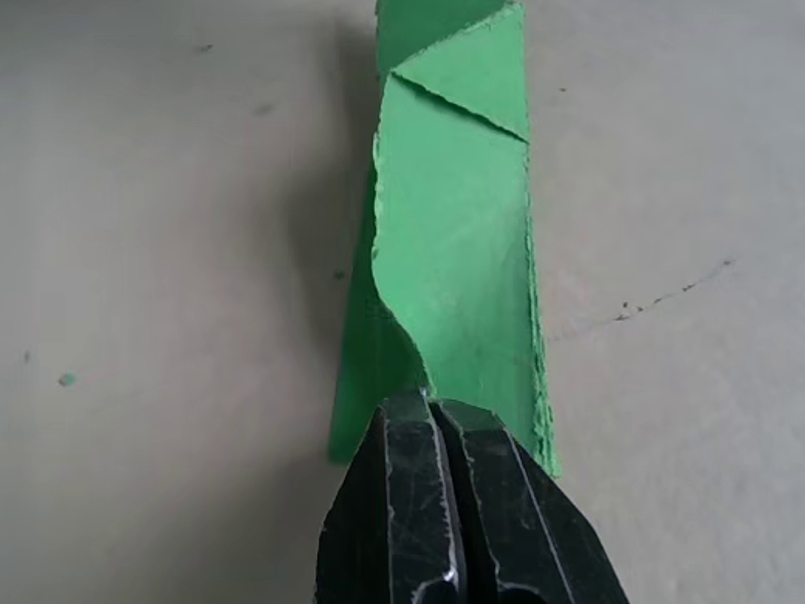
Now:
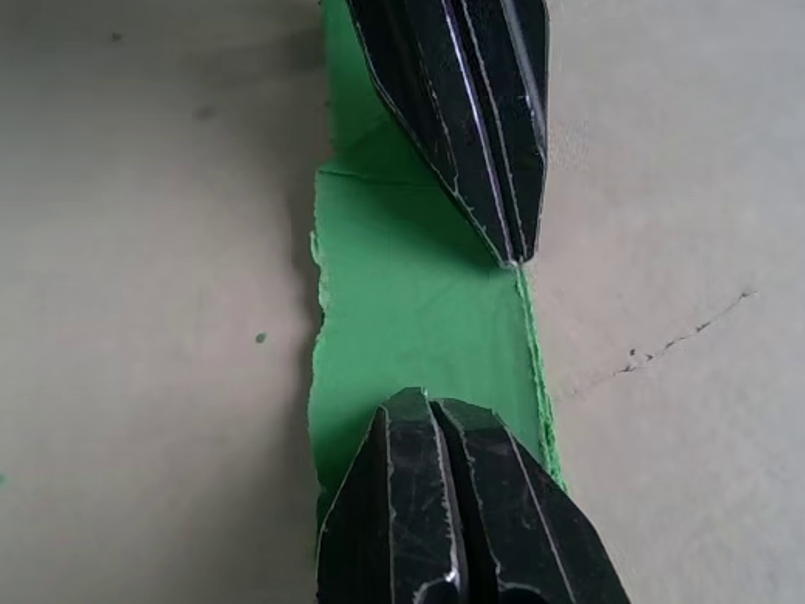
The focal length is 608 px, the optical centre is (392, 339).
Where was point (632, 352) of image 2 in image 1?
[625, 304]
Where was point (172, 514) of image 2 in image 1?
[214, 417]
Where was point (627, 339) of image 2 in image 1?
[620, 294]
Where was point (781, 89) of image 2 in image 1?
[765, 105]
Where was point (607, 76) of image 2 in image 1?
[613, 91]
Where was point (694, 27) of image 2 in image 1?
[690, 56]
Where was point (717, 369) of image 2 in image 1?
[699, 321]
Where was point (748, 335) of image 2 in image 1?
[728, 296]
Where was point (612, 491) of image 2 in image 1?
[600, 412]
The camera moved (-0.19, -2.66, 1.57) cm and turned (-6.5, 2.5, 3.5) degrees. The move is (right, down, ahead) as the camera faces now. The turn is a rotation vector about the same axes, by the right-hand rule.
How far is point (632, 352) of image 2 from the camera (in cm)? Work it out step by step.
Match in image 1: (625, 304)
Lens distortion: small
Corrected for the turn = (625, 304) rotated by (6.5, -2.5, -3.5) degrees = (593, 222)
Disparity in y = 222 - 352 = -130 px
Pixels from centre = 222 - 339 = -117 px
Depth = (focal length * move down - pixels from centre * move ahead) / disparity = (608 * (-2.66) - (-117) * 1.57) / (-130) = (-1617.28 - (-183.69)) / (-130) = -1433.59 / (-130) = 11.0 cm
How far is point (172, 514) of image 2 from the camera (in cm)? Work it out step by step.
Match in image 1: (214, 417)
Lens distortion: small
Corrected for the turn = (214, 417) rotated by (6.5, -2.5, -3.5) degrees = (190, 360)
Disparity in y = 360 - 514 = -154 px
Pixels from centre = 360 - 339 = 21 px
Depth = (focal length * move down - pixels from centre * move ahead) / disparity = (608 * (-2.66) - 21 * 1.57) / (-154) = (-1617.28 - 32.97) / (-154) = -1650.25 / (-154) = 10.7 cm
